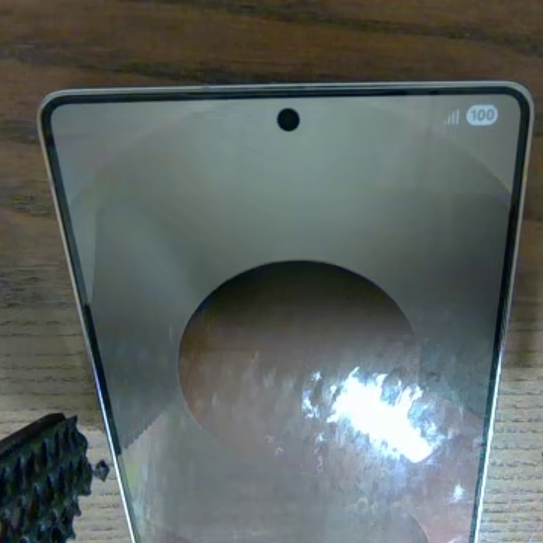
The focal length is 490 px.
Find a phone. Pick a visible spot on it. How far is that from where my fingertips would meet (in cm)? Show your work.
Where the fingertips would meet: pixel (323, 445), depth: about 9.5 cm
Phone: pixel (291, 213), depth: about 8.8 cm
Ahead = object depth - fingertip depth = 8.8 - 9.5 = -0.7 cm
Right of the fingertips: about -0.6 cm
Down from the fingertips: about -4.4 cm
Total distance = sqrt(ahead^2 + right^2 + down^2) = sqrt((-0.7)^2 + (-0.6)^2 + (-4.4)^2) = 4.5 cm
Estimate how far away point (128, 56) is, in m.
0.08
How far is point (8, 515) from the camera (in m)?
0.07
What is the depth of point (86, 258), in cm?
8.7
